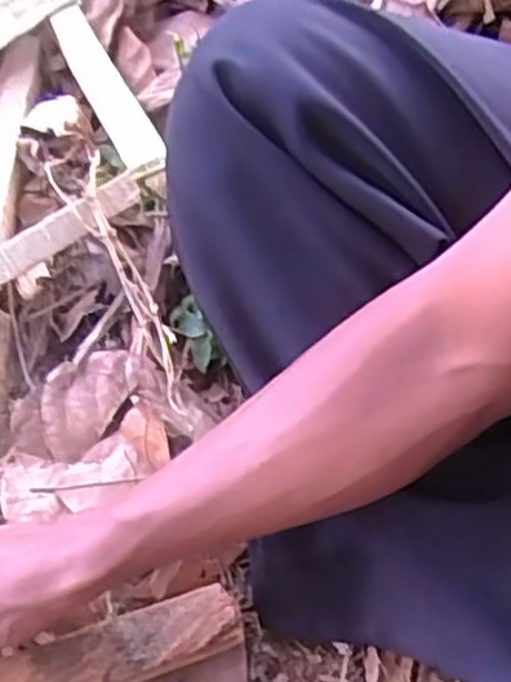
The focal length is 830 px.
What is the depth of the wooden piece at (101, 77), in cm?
60.6
